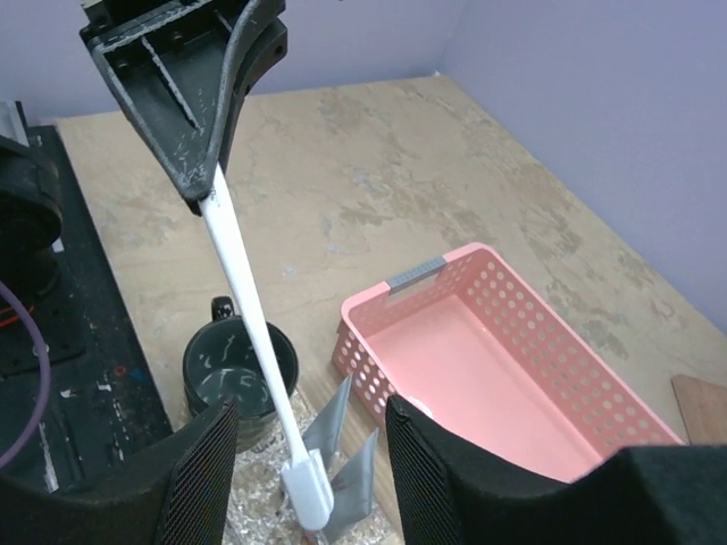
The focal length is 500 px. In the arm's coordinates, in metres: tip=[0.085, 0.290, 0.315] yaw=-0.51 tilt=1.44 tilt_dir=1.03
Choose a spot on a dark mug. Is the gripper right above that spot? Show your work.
Dark mug: at (222, 368)
Where the gripper would land: (281, 471)
Error right in the image ≈ -0.030 m
Error up in the image ≈ 0.166 m
Image right, in the arm's axes = (cos(yaw), sin(yaw)) = (cos(-0.51), sin(-0.51)) = (0.873, -0.488)
Image up, in the arm's axes = (-sin(yaw), cos(yaw)) = (0.488, 0.873)
Move = error right × image right + error up × image up = -0.030 × (0.873, -0.488) + 0.166 × (0.488, 0.873) = (0.055, 0.160) m
Target = tip + move = (0.085, 0.290) + (0.055, 0.160) = (0.140, 0.450) m
Distance to move = √(0.055² + 0.160²) = 0.169 m
Lined up (within 0.02 m)? 0.169 ≥ 0.02, so no
